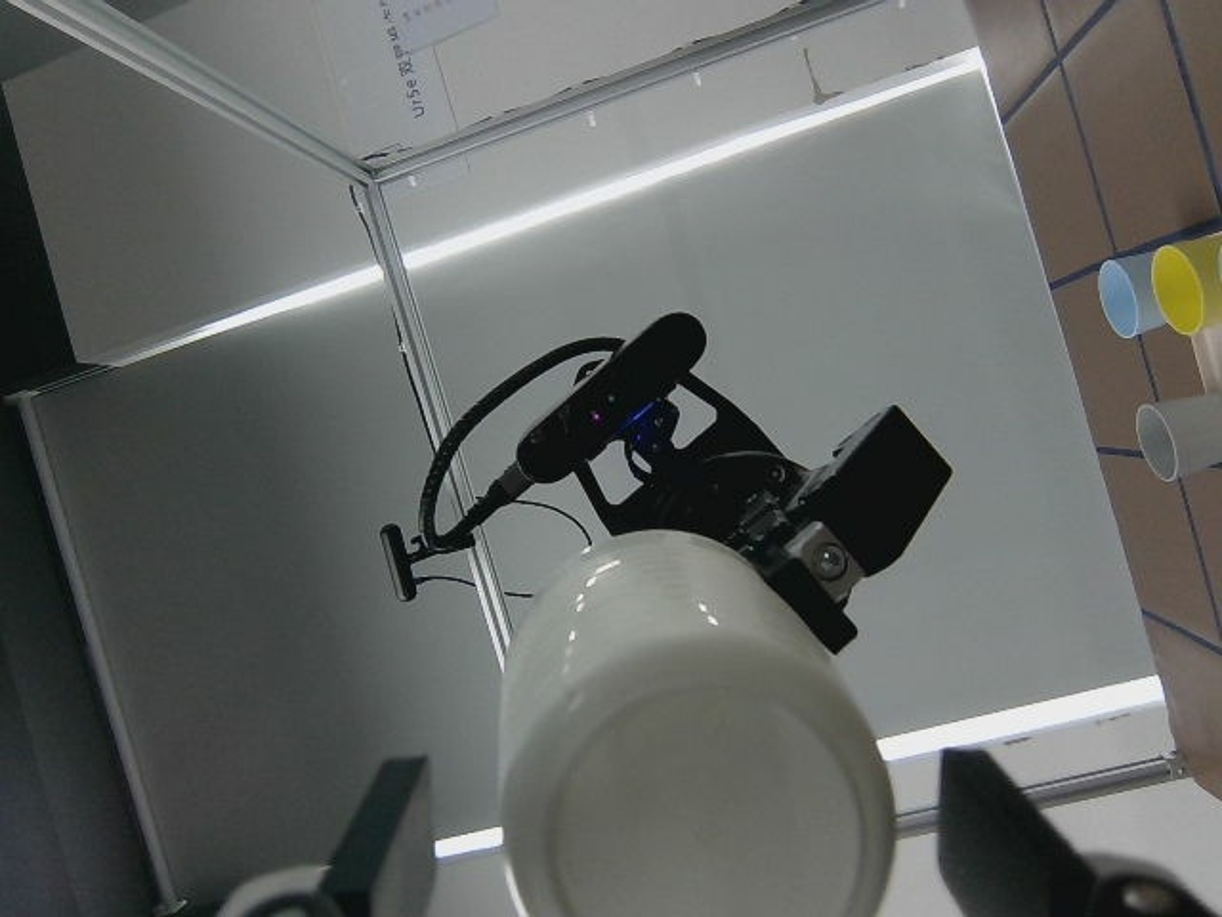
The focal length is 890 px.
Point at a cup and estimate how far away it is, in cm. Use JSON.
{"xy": [1186, 277], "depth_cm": 72.5}
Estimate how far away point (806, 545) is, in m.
0.232
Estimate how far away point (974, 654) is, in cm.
242.1
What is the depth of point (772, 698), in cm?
15.2
